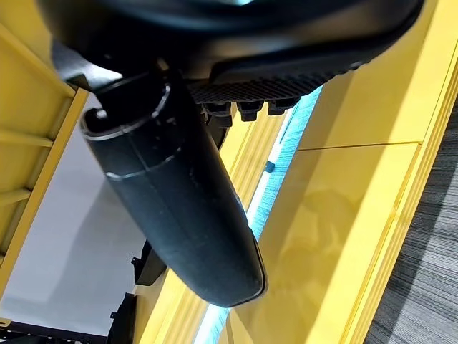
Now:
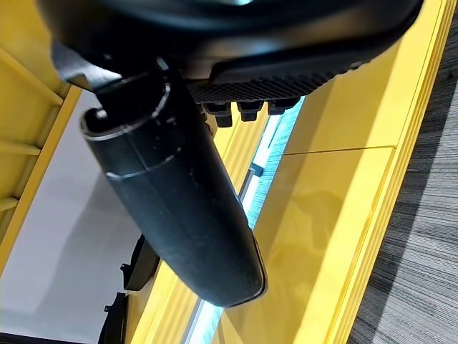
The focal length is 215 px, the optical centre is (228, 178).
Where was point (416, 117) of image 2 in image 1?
[443, 111]
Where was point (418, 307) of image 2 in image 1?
[438, 312]
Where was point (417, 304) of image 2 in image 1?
[437, 309]
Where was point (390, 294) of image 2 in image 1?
[408, 297]
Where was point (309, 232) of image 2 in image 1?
[324, 231]
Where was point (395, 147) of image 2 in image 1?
[420, 143]
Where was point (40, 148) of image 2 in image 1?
[52, 140]
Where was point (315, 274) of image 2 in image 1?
[331, 274]
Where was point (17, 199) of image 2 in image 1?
[30, 191]
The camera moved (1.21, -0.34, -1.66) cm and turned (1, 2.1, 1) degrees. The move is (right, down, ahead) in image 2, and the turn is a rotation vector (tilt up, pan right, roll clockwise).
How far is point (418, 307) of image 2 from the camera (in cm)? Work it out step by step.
Match in image 1: (438, 312)
Lens distortion: too large to triangulate
Depth by eye ≈ 54.3 cm
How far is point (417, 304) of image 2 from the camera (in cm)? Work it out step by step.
Match in image 1: (437, 309)
Lens distortion: too large to triangulate
Depth by eye ≈ 54.7 cm
